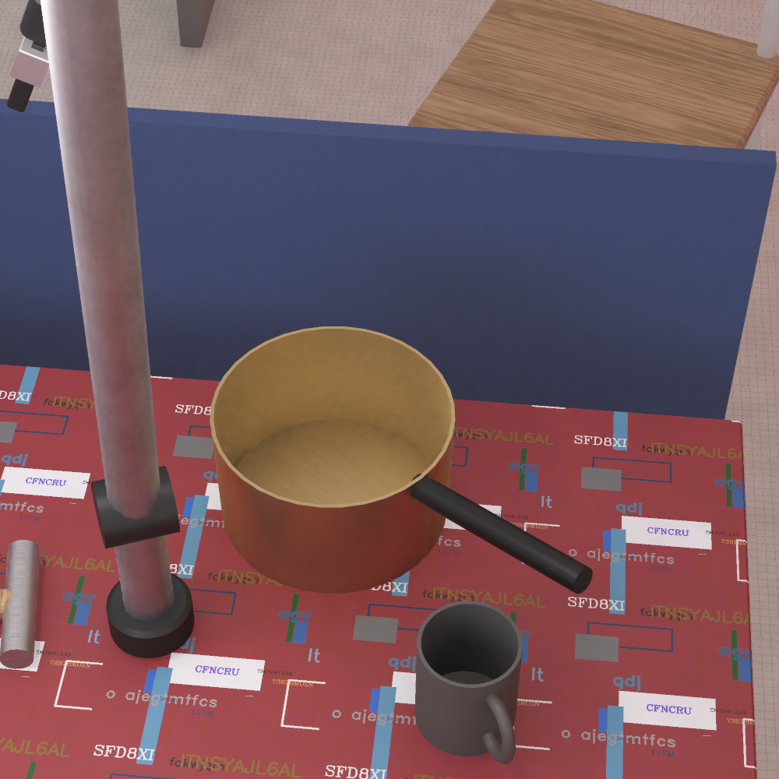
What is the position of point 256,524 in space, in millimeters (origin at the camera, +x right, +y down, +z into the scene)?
(-107, 109, 1509)

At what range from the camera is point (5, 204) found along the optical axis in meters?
1.779

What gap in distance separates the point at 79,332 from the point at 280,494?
0.390 metres

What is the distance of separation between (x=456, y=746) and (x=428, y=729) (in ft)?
0.082

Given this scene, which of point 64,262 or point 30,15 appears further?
point 64,262

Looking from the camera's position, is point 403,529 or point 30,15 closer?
point 30,15

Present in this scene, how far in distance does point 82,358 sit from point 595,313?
1.736ft

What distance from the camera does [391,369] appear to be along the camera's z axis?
63.35 inches

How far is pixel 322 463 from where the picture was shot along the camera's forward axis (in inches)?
64.39

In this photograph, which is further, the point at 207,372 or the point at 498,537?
the point at 207,372

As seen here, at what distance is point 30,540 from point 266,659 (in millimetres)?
237

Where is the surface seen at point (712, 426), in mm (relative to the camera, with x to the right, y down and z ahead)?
(289, 33, 1674)

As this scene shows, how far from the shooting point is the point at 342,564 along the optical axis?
59.63 inches

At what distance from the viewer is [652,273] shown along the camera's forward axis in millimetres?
1763

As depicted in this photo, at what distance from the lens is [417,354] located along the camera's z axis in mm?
1574

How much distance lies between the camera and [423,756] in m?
1.439

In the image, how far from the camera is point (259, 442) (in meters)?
1.651

